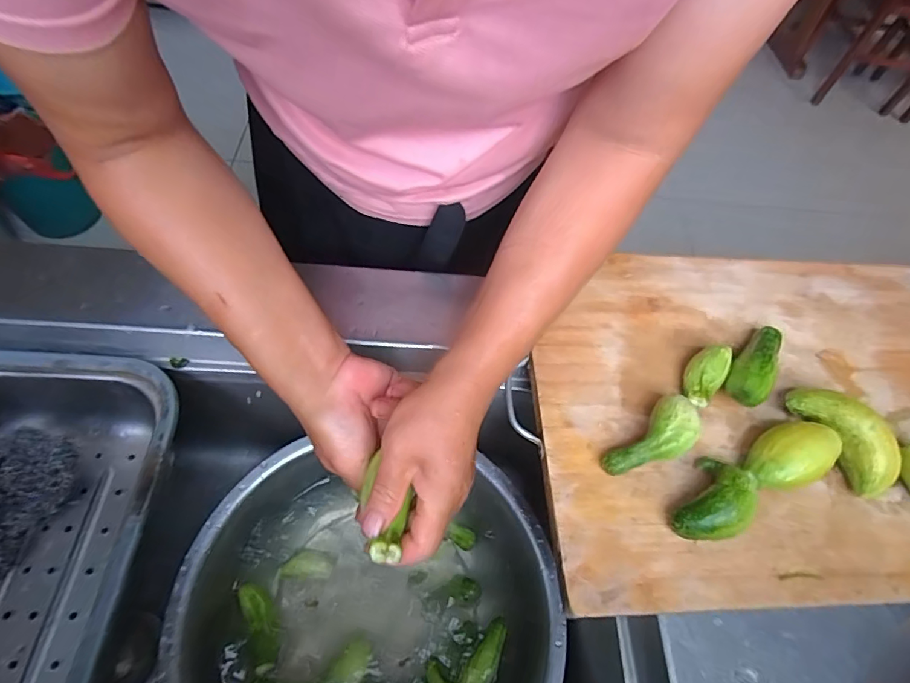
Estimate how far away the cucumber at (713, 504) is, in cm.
35.5
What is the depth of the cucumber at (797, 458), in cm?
38.0
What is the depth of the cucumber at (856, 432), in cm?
39.6
